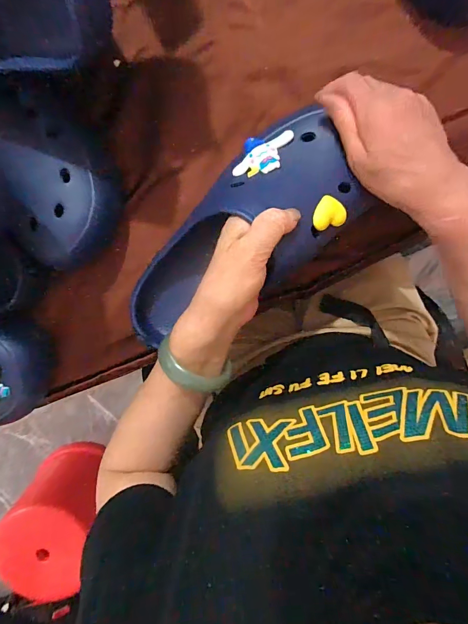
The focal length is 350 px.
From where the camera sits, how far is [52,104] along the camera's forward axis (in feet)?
1.052

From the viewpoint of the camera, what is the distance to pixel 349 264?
0.365 metres

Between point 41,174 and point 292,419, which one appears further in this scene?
point 41,174

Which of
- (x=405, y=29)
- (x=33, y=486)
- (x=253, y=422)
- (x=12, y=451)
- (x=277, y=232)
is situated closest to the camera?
(x=277, y=232)

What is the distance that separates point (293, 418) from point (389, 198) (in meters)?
0.189

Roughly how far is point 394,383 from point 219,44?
347 mm

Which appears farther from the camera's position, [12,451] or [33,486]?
[12,451]

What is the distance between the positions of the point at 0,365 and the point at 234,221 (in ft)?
0.866

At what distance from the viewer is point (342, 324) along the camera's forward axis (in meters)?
0.471

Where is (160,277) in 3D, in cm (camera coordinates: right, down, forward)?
(-7.0, -3.3, 33.9)

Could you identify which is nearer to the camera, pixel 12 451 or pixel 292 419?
pixel 292 419

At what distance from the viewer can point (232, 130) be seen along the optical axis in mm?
346

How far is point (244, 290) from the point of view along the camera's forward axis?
0.259m

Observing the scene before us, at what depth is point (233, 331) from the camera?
0.971 ft

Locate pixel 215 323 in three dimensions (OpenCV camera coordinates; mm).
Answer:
(-14, 9, 269)

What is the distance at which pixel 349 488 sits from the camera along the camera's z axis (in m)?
0.228

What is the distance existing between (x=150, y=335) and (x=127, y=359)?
3.33 inches

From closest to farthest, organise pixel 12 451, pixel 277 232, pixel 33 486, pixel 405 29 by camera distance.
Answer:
pixel 277 232 → pixel 405 29 → pixel 33 486 → pixel 12 451

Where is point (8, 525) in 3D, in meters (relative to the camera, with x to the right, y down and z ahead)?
(-0.515, 0.488, 0.813)

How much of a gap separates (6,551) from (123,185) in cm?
89.3

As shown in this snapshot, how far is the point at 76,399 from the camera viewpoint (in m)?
1.005

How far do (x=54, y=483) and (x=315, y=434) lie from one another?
2.969 feet

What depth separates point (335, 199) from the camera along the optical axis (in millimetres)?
296
